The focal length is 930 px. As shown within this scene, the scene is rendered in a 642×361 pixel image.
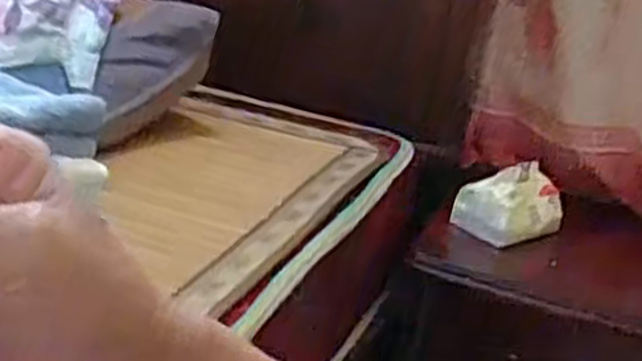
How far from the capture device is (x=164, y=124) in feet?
4.088

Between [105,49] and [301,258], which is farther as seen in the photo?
[105,49]

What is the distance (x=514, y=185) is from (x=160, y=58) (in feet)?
1.658

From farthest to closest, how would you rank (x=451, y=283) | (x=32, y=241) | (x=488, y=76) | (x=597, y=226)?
1. (x=488, y=76)
2. (x=597, y=226)
3. (x=451, y=283)
4. (x=32, y=241)

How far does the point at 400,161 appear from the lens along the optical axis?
50.63 inches

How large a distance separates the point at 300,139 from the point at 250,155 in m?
0.107

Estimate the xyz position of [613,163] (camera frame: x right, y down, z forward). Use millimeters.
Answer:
(417, -24, 1342)

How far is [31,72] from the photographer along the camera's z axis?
3.576ft

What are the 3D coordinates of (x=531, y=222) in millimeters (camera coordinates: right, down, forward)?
(289, 58, 1290)

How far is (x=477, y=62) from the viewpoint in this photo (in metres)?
1.598

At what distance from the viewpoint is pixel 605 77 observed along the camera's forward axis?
137.0 cm

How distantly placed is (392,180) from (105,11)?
44.9cm

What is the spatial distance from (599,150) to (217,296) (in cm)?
72.1

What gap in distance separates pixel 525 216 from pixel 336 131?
29.0 centimetres

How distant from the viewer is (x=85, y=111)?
23.50 inches

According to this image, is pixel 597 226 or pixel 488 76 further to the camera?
pixel 488 76

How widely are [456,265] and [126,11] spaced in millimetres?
566

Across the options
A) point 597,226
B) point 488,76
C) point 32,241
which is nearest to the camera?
point 32,241

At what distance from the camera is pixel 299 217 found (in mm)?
1035

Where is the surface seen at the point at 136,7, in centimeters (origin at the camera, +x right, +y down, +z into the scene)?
(-25.7, -24.1, 130.0)

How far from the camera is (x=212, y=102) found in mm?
1383

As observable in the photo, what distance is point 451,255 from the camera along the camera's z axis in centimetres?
120.5
